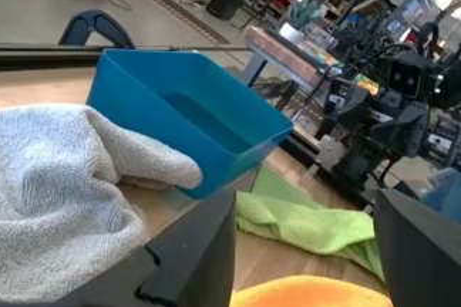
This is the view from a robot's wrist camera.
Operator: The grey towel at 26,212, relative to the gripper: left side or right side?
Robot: Left.
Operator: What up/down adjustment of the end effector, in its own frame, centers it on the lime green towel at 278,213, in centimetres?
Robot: The up/down move of the end effector in its own frame that lines it up with the lime green towel at 278,213 is 21 centimetres down.
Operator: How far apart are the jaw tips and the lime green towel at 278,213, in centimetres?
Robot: About 42 centimetres from the lime green towel at 278,213.
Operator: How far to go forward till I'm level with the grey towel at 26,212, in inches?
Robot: Roughly 7 inches ahead of the tips.
